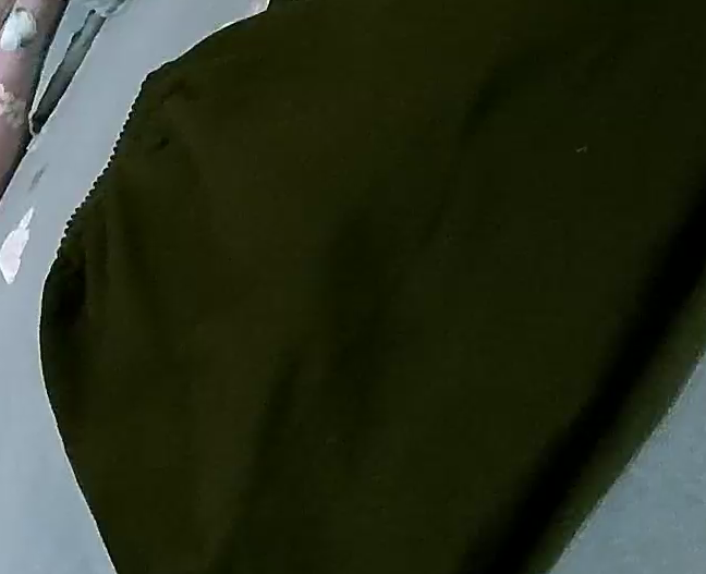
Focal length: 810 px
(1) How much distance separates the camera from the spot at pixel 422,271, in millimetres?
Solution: 207 mm.
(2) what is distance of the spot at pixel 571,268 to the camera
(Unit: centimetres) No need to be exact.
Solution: 18 cm.
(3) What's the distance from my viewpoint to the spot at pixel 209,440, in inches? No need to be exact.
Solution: 10 in.
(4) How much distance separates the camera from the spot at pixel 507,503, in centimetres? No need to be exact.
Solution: 17 cm.
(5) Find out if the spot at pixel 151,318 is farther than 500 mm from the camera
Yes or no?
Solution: No.
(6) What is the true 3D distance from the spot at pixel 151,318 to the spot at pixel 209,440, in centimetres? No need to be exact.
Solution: 8 cm.
